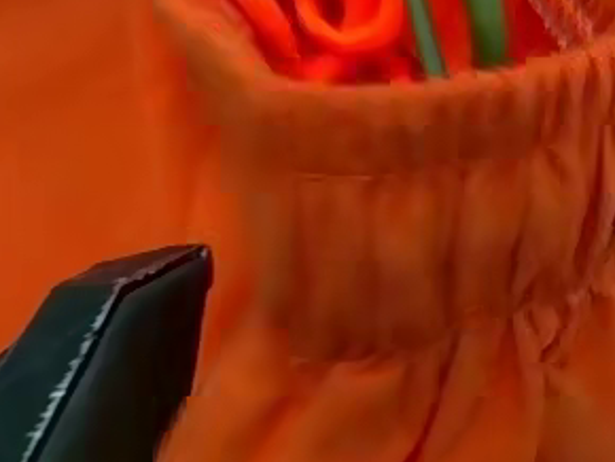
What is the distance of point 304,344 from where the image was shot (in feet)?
0.312

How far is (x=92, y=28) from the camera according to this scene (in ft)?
0.663

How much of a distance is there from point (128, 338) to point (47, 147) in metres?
0.129

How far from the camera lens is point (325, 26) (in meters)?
0.126

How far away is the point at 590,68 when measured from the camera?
83mm

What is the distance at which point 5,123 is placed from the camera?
7.77 inches

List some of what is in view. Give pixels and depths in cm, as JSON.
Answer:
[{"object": "gathered waistband", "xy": [446, 132], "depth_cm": 8.0}]

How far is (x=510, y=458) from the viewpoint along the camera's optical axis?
9.4 cm

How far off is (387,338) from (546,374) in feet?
0.067

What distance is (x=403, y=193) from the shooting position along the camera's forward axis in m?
0.083

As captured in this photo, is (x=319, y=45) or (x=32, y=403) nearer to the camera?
(x=32, y=403)

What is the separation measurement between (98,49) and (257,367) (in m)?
0.126

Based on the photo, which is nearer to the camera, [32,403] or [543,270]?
[32,403]

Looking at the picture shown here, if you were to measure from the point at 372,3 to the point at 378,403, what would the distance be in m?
0.069

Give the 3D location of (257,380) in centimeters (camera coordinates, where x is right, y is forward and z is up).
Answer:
(-0.5, 9.7, -1.7)

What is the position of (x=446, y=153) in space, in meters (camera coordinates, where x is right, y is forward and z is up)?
(0.014, 0.081, 0.008)

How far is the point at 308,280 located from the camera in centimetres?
9.0
